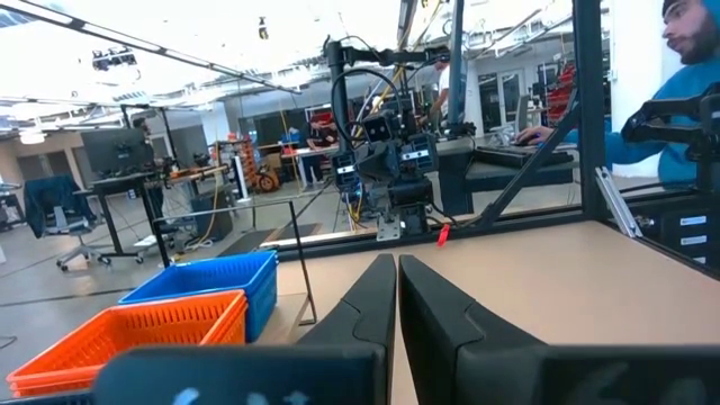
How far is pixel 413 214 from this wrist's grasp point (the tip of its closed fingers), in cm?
66.1

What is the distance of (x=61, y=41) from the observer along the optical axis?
359.4cm

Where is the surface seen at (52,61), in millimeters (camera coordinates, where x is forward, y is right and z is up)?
(3656, -3152, 1466)

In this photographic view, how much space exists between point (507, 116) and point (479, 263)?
152.65 inches

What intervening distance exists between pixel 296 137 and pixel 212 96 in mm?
1084

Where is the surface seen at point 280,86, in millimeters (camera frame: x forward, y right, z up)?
(4322, -981, 1424)

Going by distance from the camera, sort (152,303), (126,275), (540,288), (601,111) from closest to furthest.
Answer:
(152,303)
(540,288)
(601,111)
(126,275)

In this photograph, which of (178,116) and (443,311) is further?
(178,116)

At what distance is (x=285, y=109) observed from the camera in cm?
439.8

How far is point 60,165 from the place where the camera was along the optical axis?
4.016 m

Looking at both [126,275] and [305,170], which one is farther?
[305,170]

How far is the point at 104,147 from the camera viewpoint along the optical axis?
3.408 metres

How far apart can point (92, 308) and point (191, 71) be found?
109.81 inches

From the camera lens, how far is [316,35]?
4014mm

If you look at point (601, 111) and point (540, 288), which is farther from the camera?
point (601, 111)

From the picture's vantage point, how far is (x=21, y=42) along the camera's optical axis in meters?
3.428

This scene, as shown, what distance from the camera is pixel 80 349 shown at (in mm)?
358

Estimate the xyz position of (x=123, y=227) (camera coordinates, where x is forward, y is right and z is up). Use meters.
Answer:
(3.743, -2.486, -0.227)

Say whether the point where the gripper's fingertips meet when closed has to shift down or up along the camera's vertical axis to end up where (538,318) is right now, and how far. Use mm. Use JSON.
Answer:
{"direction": "down", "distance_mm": 122}

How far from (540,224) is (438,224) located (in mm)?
207

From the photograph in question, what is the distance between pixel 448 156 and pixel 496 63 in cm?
327.8

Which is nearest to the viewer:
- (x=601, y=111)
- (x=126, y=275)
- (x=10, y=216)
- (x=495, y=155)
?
(x=601, y=111)

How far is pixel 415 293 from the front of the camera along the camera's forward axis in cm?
8.1

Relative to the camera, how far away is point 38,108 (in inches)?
154.18

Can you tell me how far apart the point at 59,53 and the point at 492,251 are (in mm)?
4743

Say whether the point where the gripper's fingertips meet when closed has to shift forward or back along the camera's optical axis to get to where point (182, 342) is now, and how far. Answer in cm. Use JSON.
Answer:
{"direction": "forward", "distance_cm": 29.9}

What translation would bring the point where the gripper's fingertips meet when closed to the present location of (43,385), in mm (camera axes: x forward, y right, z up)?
(191, -276, -130)
